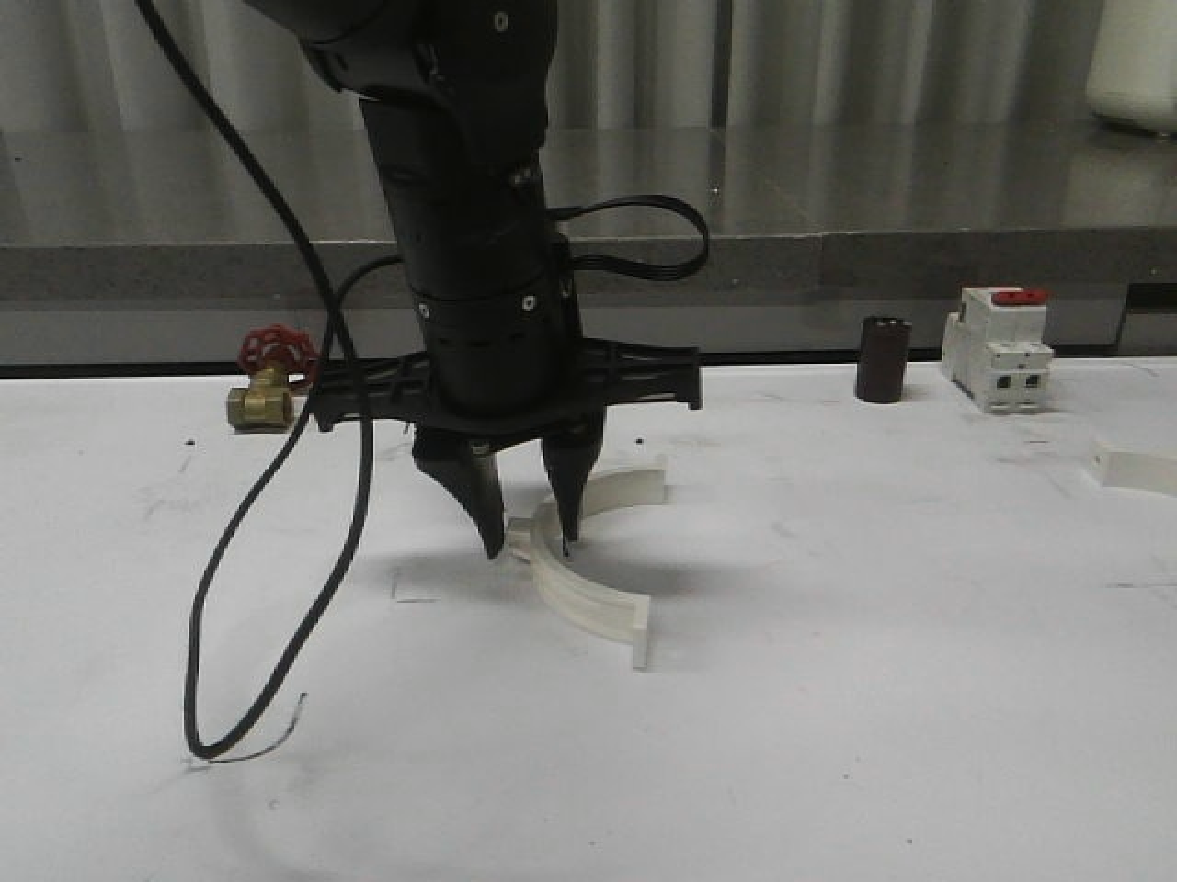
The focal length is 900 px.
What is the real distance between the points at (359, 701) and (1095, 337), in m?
0.59
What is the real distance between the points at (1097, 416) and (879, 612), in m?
0.28
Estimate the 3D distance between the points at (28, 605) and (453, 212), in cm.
27.5
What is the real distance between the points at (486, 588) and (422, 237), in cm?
17.2
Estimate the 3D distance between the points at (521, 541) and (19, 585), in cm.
23.4
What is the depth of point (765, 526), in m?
0.46
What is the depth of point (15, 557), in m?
0.44
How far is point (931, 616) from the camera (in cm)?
39.0
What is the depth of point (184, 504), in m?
0.49
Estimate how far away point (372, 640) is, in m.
0.38
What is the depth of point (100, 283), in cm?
62.5
